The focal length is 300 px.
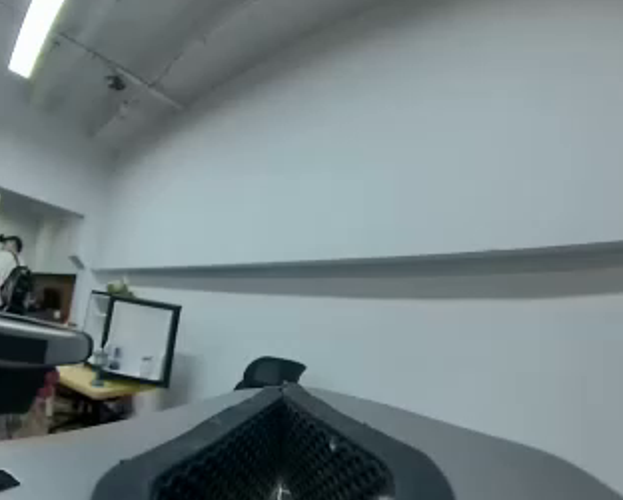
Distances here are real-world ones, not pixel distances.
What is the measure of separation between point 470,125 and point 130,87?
9.626 ft

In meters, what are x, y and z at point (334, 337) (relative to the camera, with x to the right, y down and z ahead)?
(0.112, 0.413, 1.410)

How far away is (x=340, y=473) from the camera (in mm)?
74

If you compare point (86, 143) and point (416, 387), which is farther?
point (86, 143)

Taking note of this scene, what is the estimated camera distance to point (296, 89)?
1.737 m

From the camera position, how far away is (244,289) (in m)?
1.795

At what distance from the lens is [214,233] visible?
185.9cm

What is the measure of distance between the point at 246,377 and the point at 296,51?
2036mm

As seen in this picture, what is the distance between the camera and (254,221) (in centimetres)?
168.0

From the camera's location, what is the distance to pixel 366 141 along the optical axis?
4.515 feet

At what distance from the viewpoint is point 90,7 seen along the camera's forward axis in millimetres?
1584

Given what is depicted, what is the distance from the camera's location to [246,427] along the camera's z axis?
8.3cm

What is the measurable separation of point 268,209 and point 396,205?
718mm

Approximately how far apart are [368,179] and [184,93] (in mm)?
2101

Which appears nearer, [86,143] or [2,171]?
[2,171]

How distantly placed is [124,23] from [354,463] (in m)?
2.954

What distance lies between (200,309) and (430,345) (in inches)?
58.71

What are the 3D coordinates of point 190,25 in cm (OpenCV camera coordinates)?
(-91.3, -177.0, 190.5)

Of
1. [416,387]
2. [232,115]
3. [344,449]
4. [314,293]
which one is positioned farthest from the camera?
[232,115]

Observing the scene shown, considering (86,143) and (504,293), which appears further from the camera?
(86,143)

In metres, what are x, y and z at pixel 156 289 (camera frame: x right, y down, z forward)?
(-1.316, 0.342, 2.362)

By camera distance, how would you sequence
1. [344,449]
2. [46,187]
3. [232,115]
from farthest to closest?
[46,187], [232,115], [344,449]

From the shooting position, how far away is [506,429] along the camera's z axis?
934 millimetres
